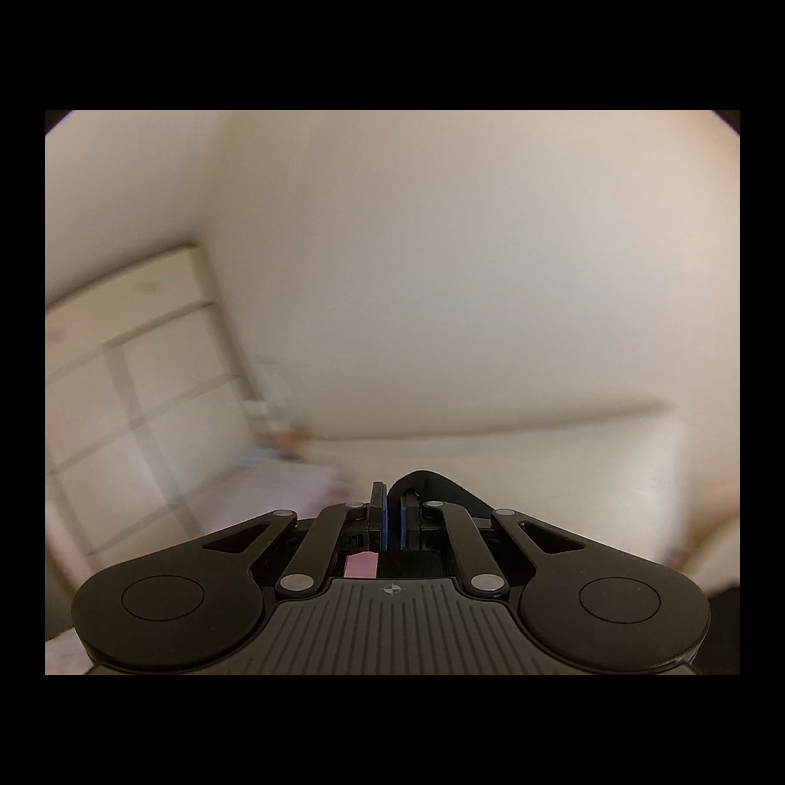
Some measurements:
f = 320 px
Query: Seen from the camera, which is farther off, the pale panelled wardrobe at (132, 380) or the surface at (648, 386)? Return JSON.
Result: {"estimate": "pale panelled wardrobe at (132, 380)"}
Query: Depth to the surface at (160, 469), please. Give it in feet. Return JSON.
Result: {"estimate_ft": 5.8}
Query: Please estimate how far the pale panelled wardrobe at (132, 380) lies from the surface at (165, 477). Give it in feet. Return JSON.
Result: {"estimate_ft": 2.3}
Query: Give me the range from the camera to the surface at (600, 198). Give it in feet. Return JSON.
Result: {"estimate_ft": 1.2}
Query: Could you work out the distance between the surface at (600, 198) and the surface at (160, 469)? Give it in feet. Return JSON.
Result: {"estimate_ft": 8.1}
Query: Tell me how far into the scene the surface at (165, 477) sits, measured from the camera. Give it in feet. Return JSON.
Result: {"estimate_ft": 5.8}
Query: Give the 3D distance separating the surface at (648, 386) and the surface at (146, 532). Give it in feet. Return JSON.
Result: {"estimate_ft": 8.4}
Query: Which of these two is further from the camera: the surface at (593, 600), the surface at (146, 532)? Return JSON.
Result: {"estimate": "surface at (146, 532)"}
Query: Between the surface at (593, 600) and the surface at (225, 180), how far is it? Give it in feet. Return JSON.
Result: {"estimate_ft": 5.4}
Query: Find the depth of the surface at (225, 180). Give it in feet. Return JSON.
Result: {"estimate_ft": 3.4}
